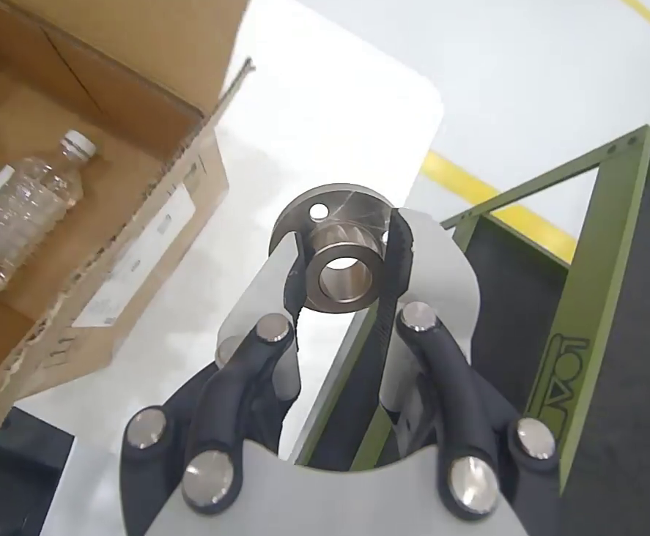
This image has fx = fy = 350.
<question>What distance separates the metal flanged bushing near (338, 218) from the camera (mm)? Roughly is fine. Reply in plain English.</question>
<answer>In camera coordinates, the metal flanged bushing near (338, 218) has a depth of 126 mm.</answer>
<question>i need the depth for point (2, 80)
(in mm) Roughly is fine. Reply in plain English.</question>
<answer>The distance from the camera to point (2, 80) comes out to 387 mm.</answer>
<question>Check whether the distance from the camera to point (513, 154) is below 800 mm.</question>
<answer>No</answer>
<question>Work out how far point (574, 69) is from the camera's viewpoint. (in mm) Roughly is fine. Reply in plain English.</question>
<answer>The camera sees point (574, 69) at a depth of 1357 mm.</answer>
